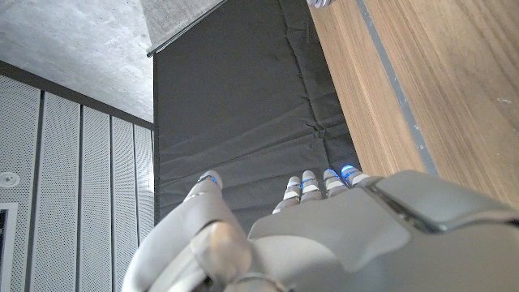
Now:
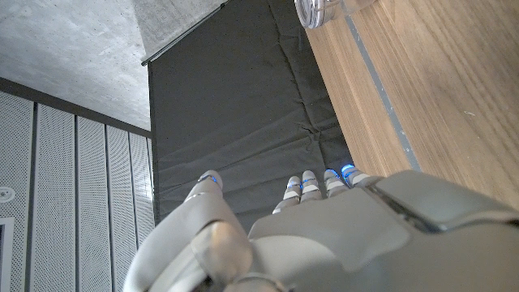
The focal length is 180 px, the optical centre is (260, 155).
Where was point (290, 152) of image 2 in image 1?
[293, 149]
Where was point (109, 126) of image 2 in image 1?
[114, 118]
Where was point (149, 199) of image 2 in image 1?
[152, 191]
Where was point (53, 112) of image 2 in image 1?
[59, 101]
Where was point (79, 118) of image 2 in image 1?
[85, 107]
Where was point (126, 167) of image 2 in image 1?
[130, 158]
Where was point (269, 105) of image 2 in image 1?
[273, 100]
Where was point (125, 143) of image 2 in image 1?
[129, 134]
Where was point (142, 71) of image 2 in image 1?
[147, 63]
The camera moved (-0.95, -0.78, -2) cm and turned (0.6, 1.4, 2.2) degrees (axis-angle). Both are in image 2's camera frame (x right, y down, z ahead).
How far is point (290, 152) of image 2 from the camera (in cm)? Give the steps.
In image 1: (293, 149)
Lens distortion: small
Corrected for the turn = (293, 149) rotated by (-0.6, -1.4, -2.2) degrees = (288, 150)
Parallax in x = 288 - 290 = -2 px, too small to triangulate
Estimated depth ≈ 65.8 cm
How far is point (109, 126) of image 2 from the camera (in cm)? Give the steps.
In image 1: (114, 118)
Lens distortion: small
Corrected for the turn = (114, 118) rotated by (-0.6, -1.4, -2.2) degrees = (106, 125)
Parallax in x = 106 - 109 = -3 px, too small to triangulate
Estimated depth ≈ 151.4 cm
